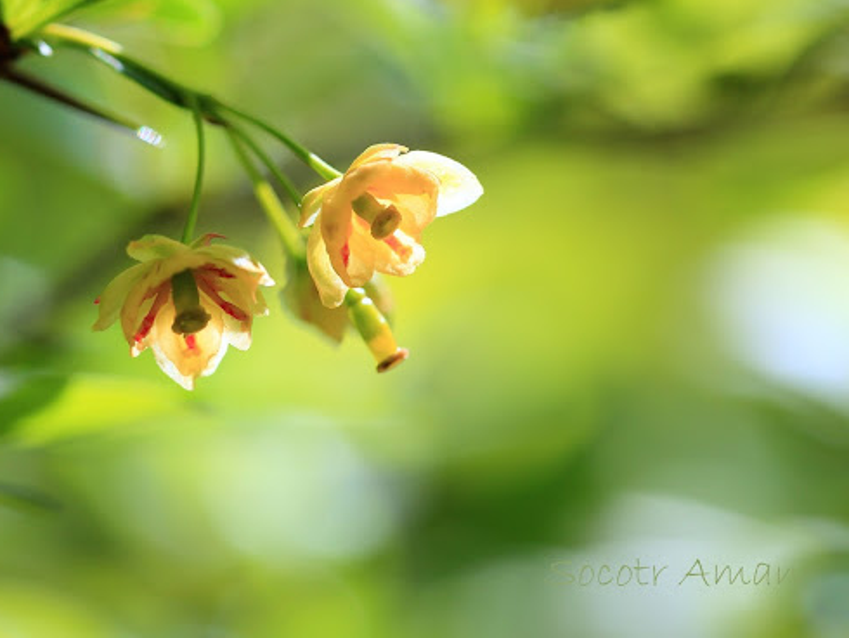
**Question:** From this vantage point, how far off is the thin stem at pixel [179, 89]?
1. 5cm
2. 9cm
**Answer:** 2

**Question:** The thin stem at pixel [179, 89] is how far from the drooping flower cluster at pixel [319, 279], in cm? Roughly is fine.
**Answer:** 1cm

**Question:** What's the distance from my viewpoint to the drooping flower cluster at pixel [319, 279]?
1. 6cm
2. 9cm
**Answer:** 2

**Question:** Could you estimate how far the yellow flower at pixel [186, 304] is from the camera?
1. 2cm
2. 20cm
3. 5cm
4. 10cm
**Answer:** 4

